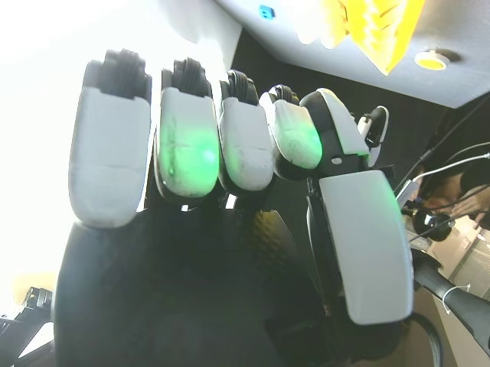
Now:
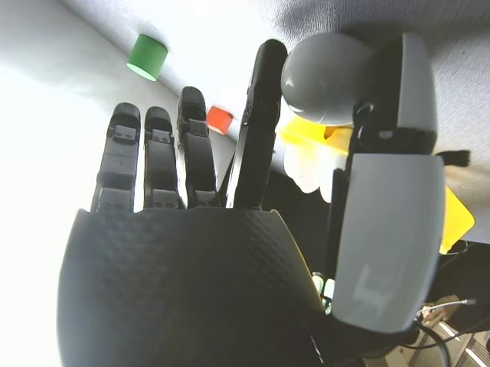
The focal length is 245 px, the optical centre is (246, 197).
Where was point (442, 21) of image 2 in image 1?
out of view
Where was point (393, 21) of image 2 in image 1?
out of view
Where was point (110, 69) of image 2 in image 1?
out of view
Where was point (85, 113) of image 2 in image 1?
out of view
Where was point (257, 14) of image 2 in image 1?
out of view
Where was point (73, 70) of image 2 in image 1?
out of view
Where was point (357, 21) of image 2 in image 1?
out of view
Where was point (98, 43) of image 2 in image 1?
out of view
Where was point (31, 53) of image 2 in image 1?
out of view
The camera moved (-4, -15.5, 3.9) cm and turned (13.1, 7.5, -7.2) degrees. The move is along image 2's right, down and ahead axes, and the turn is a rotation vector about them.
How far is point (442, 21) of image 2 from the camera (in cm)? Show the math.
Same point in image 1: out of view, so can't triangulate
Estimated depth ≈ 8.7 cm
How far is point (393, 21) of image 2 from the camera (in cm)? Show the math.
Same point in image 1: out of view, so can't triangulate
Estimated depth ≈ 9.8 cm
